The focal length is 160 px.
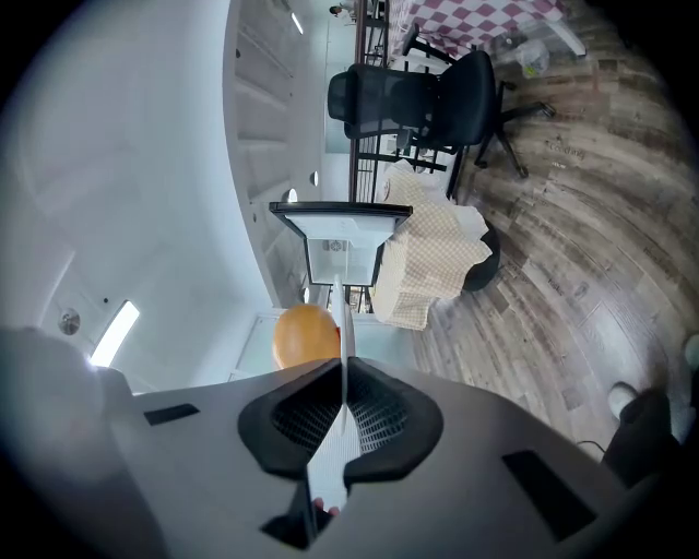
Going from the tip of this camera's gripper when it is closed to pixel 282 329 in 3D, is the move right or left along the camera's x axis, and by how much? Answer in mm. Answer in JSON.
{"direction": "left", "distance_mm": 50}

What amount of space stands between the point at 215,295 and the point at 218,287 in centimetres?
27.5

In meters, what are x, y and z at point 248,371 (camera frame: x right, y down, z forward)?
(-1.294, 1.235, 1.782)

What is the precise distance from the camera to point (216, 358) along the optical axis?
5.941 ft

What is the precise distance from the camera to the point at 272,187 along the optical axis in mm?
3189

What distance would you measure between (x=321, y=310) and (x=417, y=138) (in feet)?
3.612

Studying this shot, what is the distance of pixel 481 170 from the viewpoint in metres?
0.919

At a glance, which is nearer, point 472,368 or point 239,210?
point 472,368

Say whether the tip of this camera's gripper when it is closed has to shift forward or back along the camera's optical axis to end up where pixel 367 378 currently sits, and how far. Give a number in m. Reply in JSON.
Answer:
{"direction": "back", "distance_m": 0.024}

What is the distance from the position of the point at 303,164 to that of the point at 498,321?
4.521m

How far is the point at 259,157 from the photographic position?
8.360ft

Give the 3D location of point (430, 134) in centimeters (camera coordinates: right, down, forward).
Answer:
(47.3, -81.4, 71.7)

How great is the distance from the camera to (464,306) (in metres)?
1.193

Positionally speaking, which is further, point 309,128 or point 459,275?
point 309,128

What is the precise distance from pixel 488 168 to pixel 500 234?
1.627ft

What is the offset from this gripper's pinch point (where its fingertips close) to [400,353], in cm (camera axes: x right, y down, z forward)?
(72.0, 100.1, 199.7)

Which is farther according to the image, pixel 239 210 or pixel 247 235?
pixel 247 235

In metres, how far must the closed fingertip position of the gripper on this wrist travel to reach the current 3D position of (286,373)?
0.038

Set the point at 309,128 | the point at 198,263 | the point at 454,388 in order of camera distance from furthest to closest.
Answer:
the point at 309,128 → the point at 198,263 → the point at 454,388

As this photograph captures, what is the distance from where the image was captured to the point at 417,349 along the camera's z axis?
6.530ft

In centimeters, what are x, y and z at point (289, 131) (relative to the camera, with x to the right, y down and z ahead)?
(-130.0, -323.6, 287.2)

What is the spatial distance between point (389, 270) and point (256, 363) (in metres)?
2.134

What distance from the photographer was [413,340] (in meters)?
2.177

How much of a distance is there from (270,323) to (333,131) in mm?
4172

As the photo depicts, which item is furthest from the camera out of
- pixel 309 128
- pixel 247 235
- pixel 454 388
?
pixel 309 128

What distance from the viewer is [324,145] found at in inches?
127.78

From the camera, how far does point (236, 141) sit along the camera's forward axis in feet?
3.969
